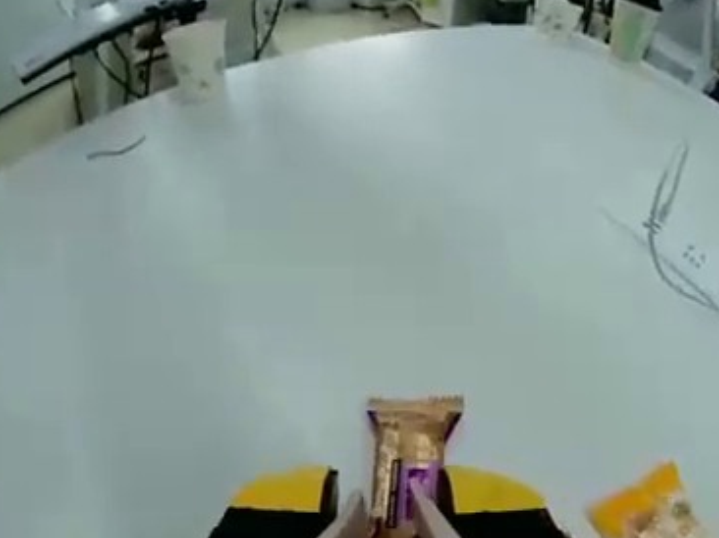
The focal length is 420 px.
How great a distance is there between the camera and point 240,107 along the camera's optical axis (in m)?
0.393

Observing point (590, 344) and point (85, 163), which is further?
point (85, 163)

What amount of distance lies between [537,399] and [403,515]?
8.8cm

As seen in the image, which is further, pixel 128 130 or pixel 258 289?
pixel 128 130

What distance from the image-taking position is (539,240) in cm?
24.9

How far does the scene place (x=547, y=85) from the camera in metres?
0.445

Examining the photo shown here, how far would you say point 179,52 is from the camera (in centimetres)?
36.8

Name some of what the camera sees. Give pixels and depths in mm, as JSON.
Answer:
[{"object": "orange snack packet", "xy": [411, 468], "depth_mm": 139}, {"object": "white table", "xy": [342, 242], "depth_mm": 249}]

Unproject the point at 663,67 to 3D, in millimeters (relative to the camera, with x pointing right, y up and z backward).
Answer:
(1327, 913, -1323)

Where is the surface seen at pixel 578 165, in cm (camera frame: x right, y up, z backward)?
(18.5, 8.9, -31.3)

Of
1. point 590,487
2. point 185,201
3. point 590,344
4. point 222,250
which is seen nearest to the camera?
point 590,487

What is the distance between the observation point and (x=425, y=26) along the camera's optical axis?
125.87 inches

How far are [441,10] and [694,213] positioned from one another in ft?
11.593

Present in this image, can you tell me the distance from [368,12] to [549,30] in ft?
12.264

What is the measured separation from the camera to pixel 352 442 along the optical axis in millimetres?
166

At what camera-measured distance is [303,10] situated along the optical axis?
3.821m

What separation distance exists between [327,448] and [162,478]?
77 millimetres

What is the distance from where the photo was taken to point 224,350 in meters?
0.198
